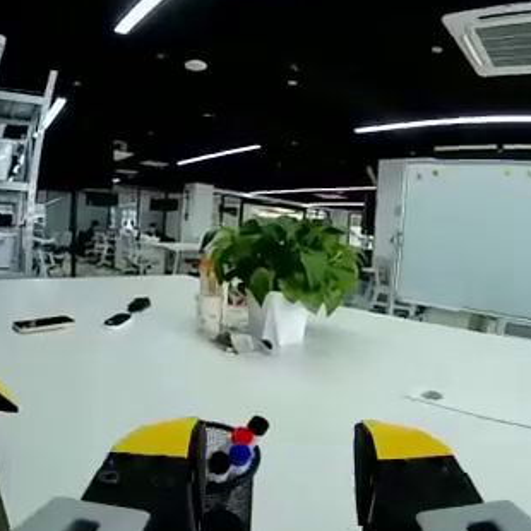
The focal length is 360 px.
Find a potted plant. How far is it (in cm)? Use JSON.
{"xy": [295, 269], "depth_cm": 74.9}
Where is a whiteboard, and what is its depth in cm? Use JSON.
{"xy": [485, 226], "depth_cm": 118.6}
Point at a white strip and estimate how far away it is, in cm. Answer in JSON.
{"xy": [470, 120], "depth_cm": 345.5}
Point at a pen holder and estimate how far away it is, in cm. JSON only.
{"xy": [226, 519], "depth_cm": 20.3}
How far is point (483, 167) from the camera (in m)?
1.181
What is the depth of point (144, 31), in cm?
261.0
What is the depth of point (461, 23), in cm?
169.8
